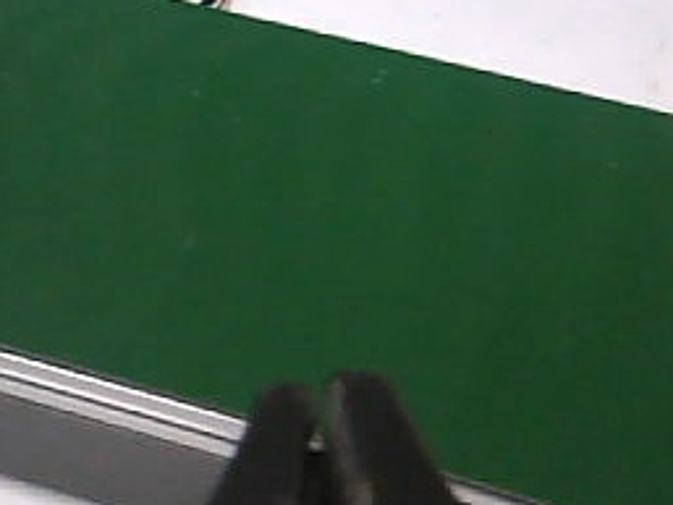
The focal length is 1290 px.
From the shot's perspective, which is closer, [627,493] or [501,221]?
[627,493]

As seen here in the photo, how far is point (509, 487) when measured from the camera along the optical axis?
0.329 m

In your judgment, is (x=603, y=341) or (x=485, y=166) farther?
(x=485, y=166)

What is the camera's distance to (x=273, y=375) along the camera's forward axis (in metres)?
0.345

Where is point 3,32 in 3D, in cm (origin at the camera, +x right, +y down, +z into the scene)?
(-11.0, -7.3, 42.1)

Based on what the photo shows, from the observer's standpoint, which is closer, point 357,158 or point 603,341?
point 603,341

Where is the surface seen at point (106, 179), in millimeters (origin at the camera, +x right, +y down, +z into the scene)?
(-69, -22, 384)

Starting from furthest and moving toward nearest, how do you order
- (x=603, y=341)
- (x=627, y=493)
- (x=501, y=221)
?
1. (x=501, y=221)
2. (x=603, y=341)
3. (x=627, y=493)

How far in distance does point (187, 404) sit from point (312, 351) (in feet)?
0.119

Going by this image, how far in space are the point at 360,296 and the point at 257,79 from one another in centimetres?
9.0

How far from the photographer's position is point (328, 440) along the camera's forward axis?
0.331 ft

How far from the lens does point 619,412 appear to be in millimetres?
344

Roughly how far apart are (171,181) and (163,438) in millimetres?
78

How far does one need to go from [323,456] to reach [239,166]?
295 mm

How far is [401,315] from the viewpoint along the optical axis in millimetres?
359

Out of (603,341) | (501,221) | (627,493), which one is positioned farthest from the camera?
(501,221)

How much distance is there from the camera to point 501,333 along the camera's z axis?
1.172ft

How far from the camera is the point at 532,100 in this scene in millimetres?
412

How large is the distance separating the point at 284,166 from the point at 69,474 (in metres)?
0.110

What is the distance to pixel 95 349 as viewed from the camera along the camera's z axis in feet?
1.138

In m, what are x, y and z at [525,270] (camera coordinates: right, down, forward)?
(0.054, 0.005, 0.371)

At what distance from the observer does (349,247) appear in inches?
14.68

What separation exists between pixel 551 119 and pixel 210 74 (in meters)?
0.110
